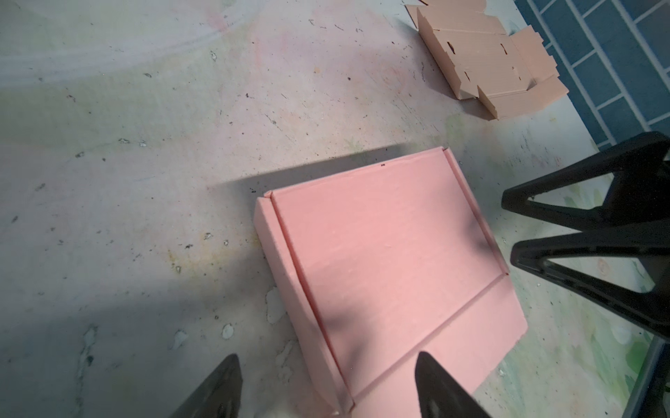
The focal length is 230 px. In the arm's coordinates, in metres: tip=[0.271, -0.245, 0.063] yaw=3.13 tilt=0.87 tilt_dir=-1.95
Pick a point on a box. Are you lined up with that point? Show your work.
Box: at (381, 260)
Going straight down, the gripper lands at: (287, 348)
Error right in the image: about 0.040 m
Error up in the image: about 0.044 m
Image right, in the arm's axes = (cos(yaw), sin(yaw)) = (cos(3.13), sin(3.13)) = (-1.000, 0.012)
Image up, in the arm's axes = (-sin(yaw), cos(yaw)) = (-0.012, -1.000)
Move = error right * image right + error up * image up = 0.040 * (-1.000, 0.012) + 0.044 * (-0.012, -1.000) = (-0.041, -0.044) m
Target = tip + move = (0.271, -0.245) + (-0.041, -0.044) = (0.230, -0.289) m
Distance to move = sqrt((-0.041)^2 + (-0.044)^2) = 0.060 m
Lined up (within 0.02 m)? 0.060 >= 0.02, so no
